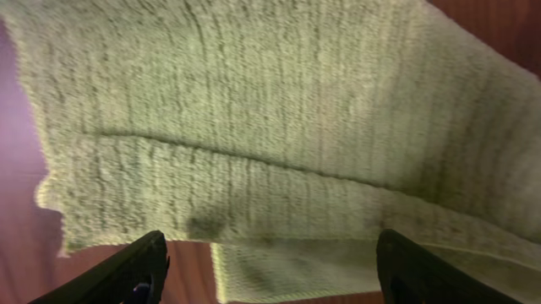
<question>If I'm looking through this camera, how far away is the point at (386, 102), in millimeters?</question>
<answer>120 millimeters</answer>
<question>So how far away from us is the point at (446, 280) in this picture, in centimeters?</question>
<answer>6.0 centimeters</answer>
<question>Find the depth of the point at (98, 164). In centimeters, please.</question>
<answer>10.9 centimeters</answer>
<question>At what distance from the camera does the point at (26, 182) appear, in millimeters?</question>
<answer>131 millimeters</answer>
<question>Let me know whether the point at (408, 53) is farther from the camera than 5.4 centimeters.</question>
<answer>yes</answer>
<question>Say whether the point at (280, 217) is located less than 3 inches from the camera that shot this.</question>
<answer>no</answer>
